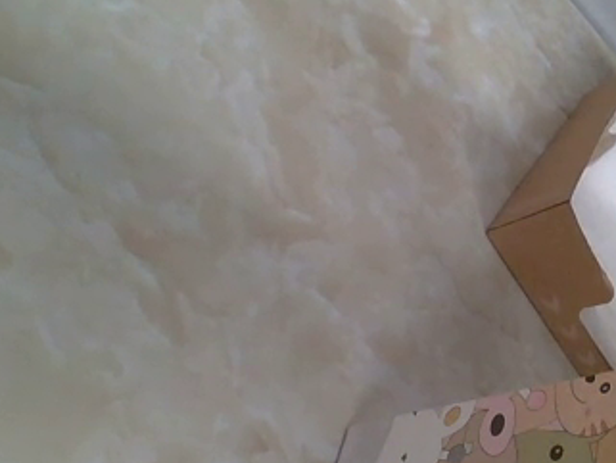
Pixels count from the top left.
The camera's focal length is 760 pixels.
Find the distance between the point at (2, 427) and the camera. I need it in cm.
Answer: 25.2 centimeters from the camera.
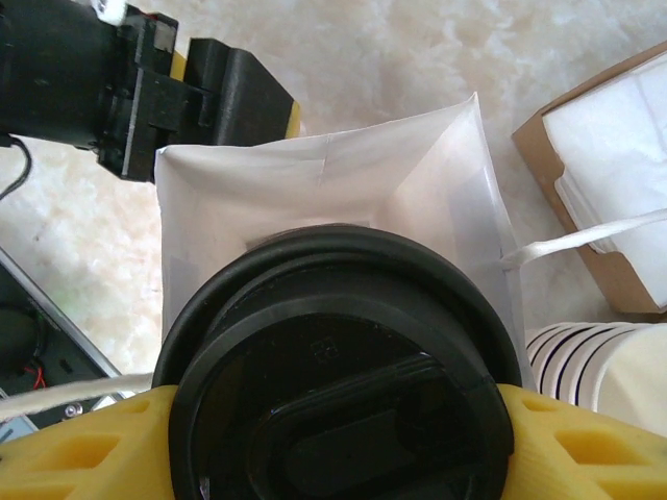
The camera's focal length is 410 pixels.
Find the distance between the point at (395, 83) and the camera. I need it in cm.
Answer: 43.1 centimeters from the camera.
